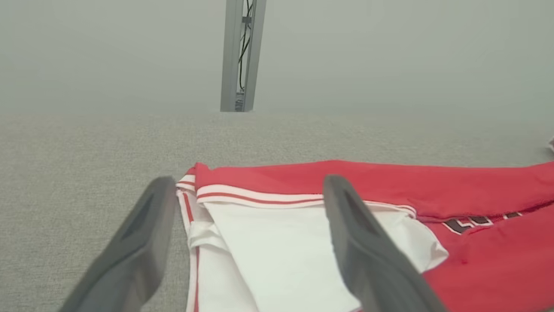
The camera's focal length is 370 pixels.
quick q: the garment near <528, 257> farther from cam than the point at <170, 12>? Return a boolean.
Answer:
False
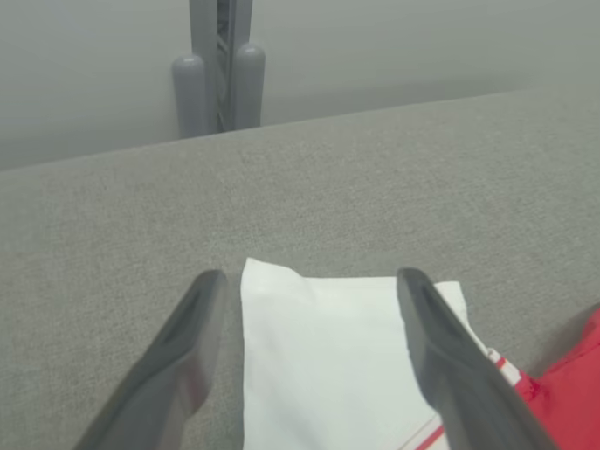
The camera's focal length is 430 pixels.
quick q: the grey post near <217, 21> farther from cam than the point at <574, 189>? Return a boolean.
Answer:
True
